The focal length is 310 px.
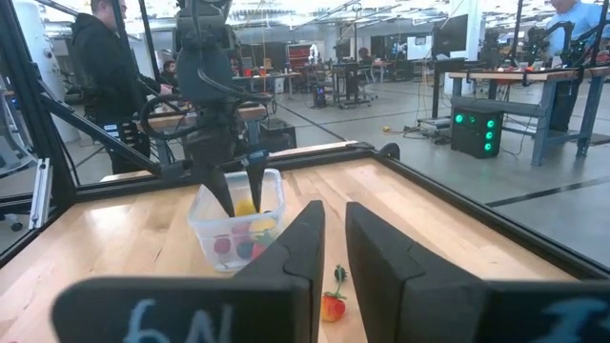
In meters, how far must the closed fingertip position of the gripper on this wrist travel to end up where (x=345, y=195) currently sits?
0.504

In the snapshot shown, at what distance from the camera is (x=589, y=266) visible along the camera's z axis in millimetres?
342

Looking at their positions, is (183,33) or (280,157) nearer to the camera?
(183,33)

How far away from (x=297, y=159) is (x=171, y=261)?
0.417 meters

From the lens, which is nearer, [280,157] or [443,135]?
[280,157]

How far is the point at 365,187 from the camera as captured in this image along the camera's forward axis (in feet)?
2.084

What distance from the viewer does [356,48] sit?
189.86 inches

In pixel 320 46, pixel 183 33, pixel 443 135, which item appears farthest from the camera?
pixel 320 46

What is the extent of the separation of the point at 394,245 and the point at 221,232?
337 millimetres

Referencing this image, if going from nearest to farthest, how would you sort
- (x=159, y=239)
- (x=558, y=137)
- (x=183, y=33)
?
1. (x=183, y=33)
2. (x=159, y=239)
3. (x=558, y=137)

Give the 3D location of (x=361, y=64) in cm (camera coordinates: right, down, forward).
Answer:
(89.9, -165.4, 487.0)

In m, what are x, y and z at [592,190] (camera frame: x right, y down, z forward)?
(2.247, 0.162, 2.395)

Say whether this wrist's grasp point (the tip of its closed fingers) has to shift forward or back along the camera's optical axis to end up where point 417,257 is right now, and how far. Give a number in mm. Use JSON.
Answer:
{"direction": "back", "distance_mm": 42}

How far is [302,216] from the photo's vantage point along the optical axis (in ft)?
0.302

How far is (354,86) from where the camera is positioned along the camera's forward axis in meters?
4.929

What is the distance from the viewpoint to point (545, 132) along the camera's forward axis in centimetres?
294.4

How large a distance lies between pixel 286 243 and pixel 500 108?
3766 mm

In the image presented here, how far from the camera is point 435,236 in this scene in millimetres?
445

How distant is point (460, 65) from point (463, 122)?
24.28 inches

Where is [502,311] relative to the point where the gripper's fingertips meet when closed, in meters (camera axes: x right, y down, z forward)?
(0.013, -0.002, -0.073)

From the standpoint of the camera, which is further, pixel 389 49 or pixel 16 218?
pixel 389 49

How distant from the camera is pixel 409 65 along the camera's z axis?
486.4 centimetres

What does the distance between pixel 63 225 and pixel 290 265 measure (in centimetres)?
68.2

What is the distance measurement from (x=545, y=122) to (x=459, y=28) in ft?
4.283

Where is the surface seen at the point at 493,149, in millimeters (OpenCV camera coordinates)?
(1988, -214, 3243)

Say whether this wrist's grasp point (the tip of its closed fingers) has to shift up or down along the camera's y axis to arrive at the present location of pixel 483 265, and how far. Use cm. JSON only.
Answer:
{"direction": "down", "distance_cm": 9.9}

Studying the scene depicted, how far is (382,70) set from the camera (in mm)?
4942
